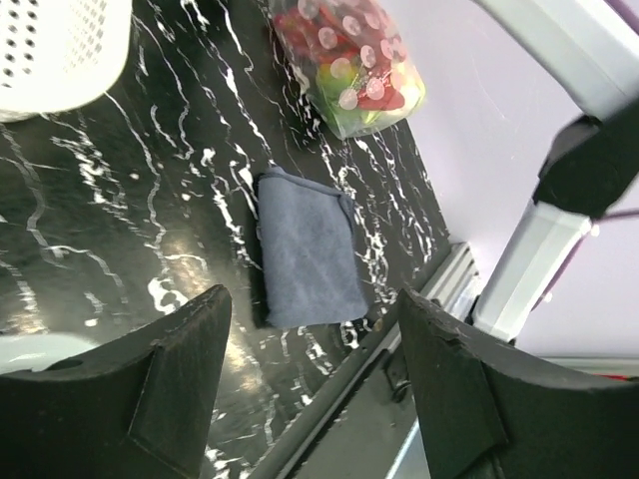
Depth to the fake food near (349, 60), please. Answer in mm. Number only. 489
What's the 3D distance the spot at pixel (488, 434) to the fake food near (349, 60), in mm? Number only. 495
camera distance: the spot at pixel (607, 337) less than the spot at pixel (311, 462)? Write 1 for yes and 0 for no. 0
